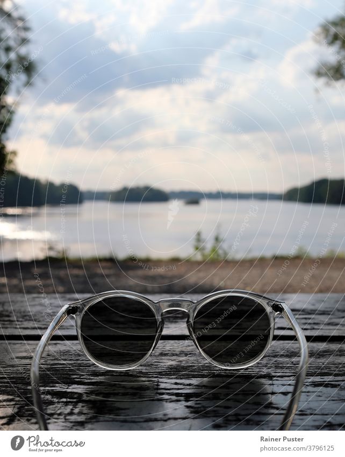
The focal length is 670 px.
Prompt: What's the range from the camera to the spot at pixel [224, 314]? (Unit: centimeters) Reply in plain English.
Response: That's 40.6 centimeters.

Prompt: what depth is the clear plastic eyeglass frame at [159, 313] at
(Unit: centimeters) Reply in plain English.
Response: The clear plastic eyeglass frame at [159, 313] sits about 39.1 centimeters away.

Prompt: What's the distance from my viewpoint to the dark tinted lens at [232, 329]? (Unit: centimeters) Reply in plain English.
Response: It's 39.7 centimeters away.

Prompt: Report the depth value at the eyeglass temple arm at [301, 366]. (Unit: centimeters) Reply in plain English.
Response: I'd say 35.2 centimeters.

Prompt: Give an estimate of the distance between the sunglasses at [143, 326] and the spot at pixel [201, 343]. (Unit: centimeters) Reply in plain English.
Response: About 4.1 centimeters.

